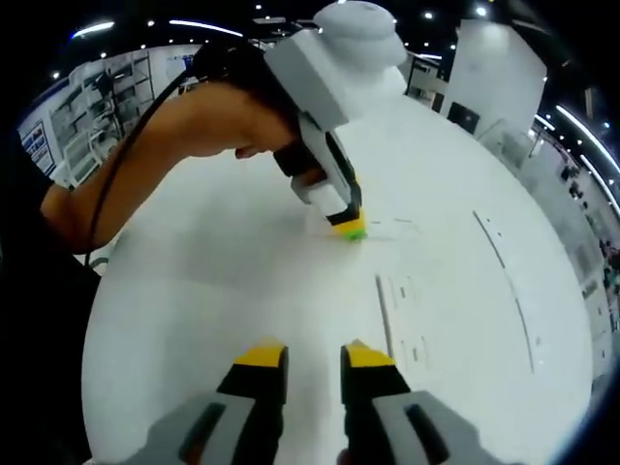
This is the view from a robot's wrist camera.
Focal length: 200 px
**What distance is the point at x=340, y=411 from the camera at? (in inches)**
4.6 inches

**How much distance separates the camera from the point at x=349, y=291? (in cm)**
18.2 centimetres

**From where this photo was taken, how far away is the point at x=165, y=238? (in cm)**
20.1 centimetres

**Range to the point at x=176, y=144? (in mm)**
90 millimetres

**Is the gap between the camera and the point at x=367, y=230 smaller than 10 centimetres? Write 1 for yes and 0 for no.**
0

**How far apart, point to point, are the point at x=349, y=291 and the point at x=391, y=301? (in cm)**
4.2 centimetres

